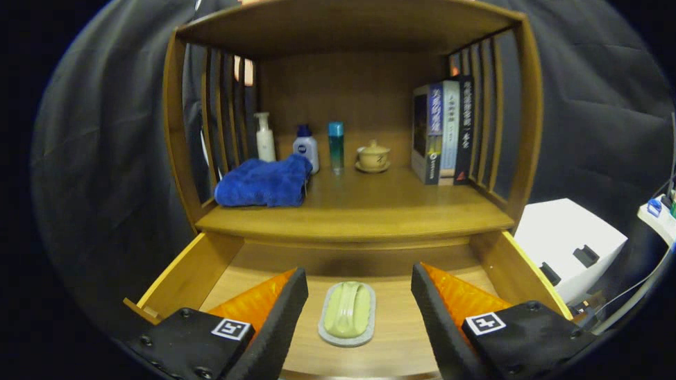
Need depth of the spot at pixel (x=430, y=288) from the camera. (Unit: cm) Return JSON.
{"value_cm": 10.5}

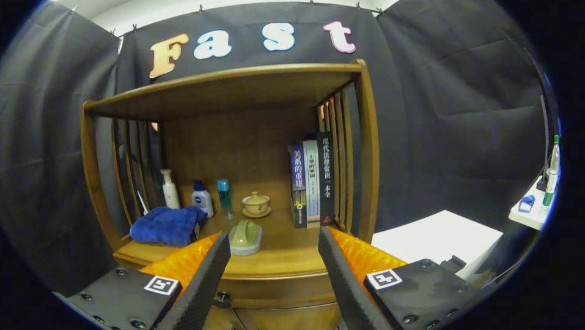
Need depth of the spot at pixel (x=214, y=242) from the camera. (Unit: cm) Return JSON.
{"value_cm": 11.8}

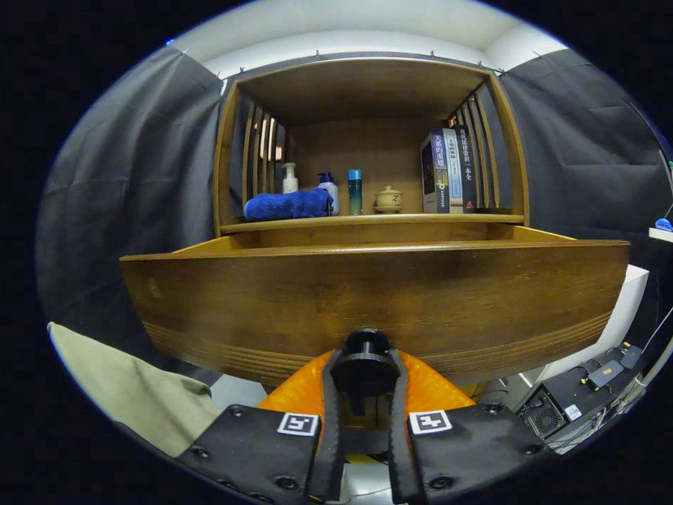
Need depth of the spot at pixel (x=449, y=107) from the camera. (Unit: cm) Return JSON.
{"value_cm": 48.0}

